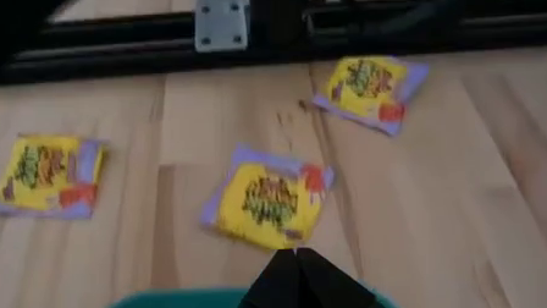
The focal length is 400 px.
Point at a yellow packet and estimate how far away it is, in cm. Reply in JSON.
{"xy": [48, 185], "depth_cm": 30.5}
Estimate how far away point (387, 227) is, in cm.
28.2
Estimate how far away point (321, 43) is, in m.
0.37
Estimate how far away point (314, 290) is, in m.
0.08
